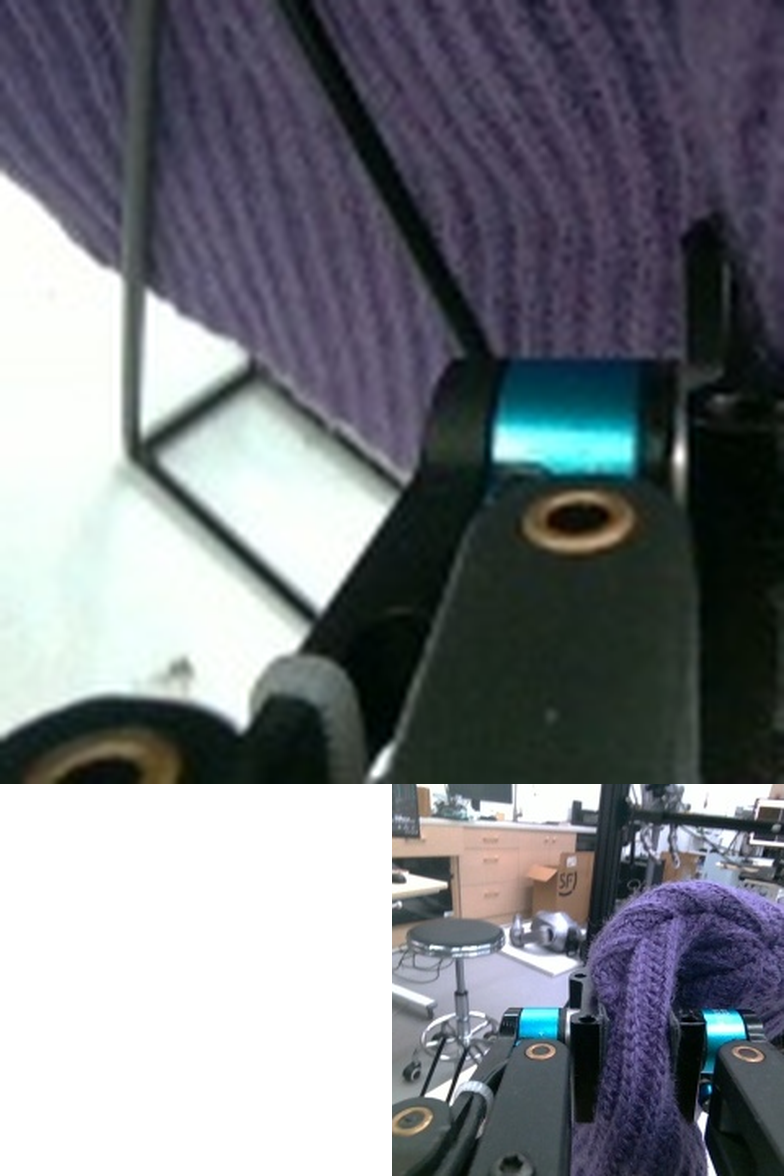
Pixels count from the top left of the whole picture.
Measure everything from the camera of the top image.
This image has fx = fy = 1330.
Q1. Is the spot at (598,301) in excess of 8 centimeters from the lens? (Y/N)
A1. Y.

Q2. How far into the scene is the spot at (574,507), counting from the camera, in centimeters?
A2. Around 7.3 centimeters.

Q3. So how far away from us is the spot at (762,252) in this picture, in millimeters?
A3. Around 79 millimeters.

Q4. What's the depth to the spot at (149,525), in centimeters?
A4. Around 29.7 centimeters.

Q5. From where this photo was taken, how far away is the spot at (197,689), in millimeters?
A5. Around 271 millimeters.

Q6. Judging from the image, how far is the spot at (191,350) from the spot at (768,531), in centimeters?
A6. Around 25.4 centimeters.

